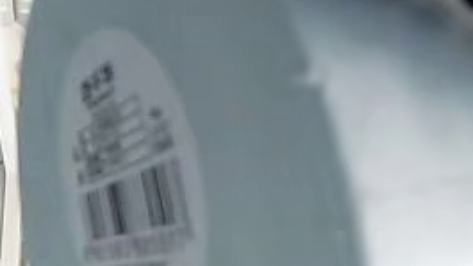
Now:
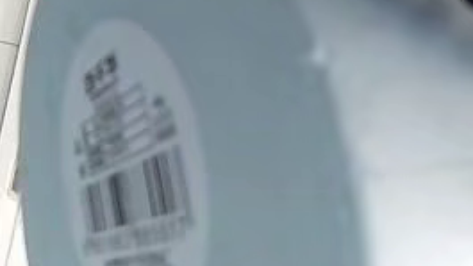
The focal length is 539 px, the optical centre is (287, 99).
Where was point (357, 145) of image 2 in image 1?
moved
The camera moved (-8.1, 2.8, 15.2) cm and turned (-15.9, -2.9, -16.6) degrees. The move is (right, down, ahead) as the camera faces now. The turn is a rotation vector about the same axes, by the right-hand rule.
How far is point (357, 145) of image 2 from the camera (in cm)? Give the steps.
Match in image 1: it moved, so can't triangulate
Depth by eye: about 5.0 cm
